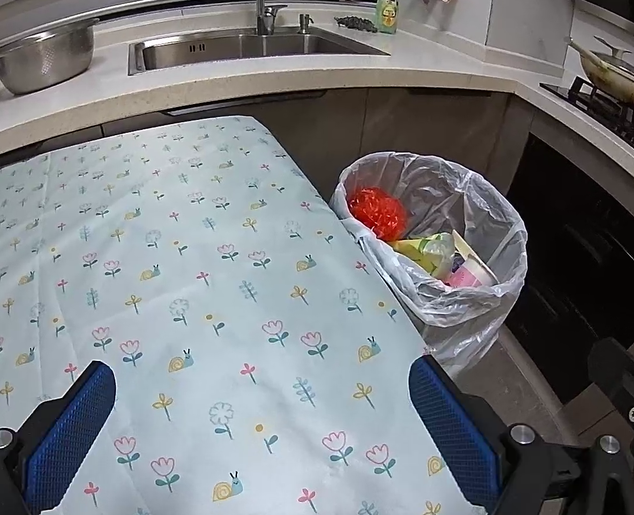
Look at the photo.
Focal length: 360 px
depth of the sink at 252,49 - 927 millimeters
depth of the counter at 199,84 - 509 millimeters
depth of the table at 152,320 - 259 millimeters
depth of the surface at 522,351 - 1070 millimeters
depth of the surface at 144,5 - 800 millimeters
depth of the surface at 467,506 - 178 millimeters
